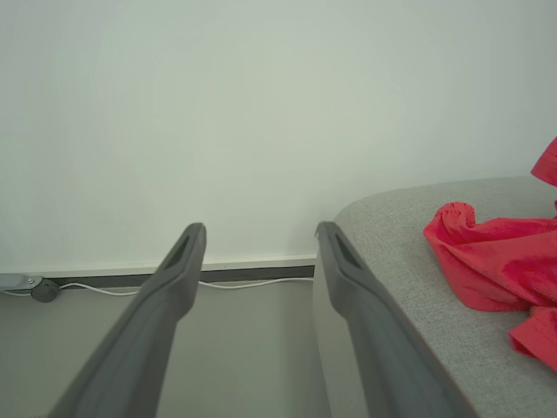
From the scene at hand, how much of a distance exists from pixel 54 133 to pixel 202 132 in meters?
0.253

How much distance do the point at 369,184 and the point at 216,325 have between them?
392 mm

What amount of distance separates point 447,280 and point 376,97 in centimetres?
30.9

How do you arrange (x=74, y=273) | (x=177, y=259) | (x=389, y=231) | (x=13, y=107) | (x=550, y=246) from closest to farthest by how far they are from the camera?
1. (x=177, y=259)
2. (x=550, y=246)
3. (x=389, y=231)
4. (x=13, y=107)
5. (x=74, y=273)

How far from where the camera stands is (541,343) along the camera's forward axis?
164mm

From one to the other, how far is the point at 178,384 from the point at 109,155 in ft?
1.335

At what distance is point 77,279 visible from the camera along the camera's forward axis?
624 millimetres

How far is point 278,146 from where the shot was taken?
48.1 cm

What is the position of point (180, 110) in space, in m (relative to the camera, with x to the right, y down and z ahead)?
(-0.154, -0.154, 0.437)

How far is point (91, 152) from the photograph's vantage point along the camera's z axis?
0.467 metres

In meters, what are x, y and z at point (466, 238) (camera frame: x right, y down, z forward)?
(0.139, 0.022, 0.225)

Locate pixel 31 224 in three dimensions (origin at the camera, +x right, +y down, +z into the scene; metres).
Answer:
(-0.510, 0.032, 0.541)

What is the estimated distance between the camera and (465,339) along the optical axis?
0.650ft

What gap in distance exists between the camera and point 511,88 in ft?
1.457

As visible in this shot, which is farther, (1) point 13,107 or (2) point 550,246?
(1) point 13,107

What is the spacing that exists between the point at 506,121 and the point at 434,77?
0.487 feet

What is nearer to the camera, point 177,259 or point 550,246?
point 177,259

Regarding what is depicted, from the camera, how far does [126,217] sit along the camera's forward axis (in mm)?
546

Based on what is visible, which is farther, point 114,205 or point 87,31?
point 114,205

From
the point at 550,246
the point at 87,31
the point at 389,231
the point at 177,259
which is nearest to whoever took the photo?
the point at 177,259

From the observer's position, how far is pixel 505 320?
0.200 meters

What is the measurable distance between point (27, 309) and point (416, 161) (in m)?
0.861

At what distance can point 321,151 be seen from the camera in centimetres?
49.1
